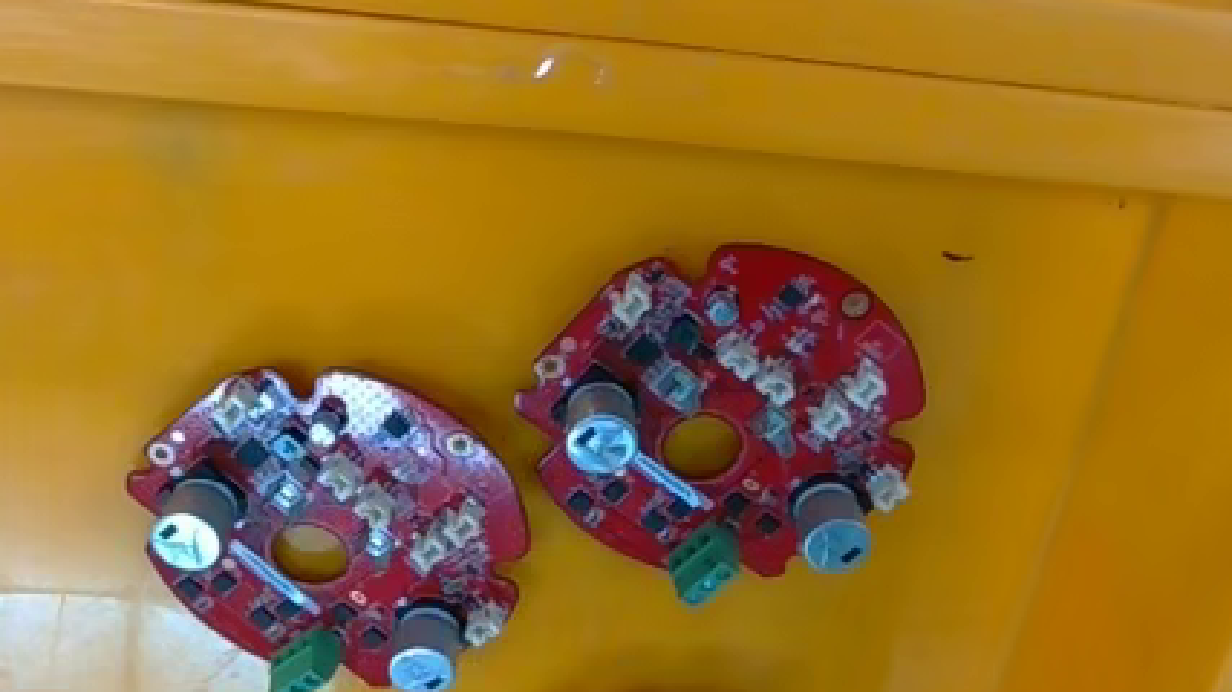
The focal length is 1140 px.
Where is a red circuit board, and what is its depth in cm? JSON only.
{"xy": [333, 457], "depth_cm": 25.7}
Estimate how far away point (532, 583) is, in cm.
29.2
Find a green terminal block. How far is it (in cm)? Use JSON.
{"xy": [301, 667], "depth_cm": 27.7}
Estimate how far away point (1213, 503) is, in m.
0.248
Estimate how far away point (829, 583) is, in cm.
30.1
